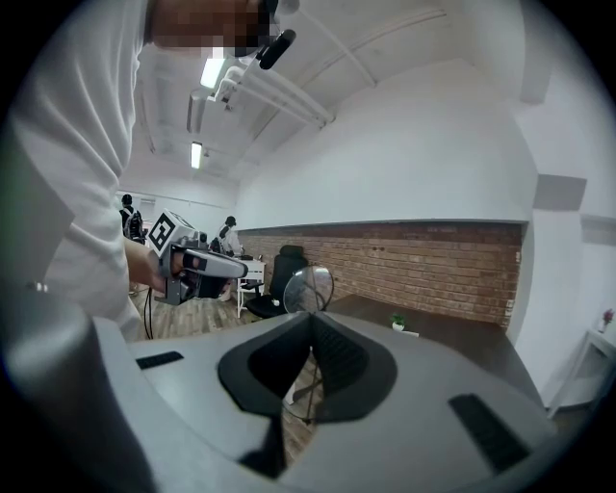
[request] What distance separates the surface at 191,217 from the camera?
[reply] approximately 3.68 m
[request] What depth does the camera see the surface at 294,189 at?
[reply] approximately 2.04 m
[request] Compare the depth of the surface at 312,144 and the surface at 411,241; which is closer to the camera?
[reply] the surface at 411,241
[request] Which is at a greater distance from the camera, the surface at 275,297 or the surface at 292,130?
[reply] the surface at 292,130
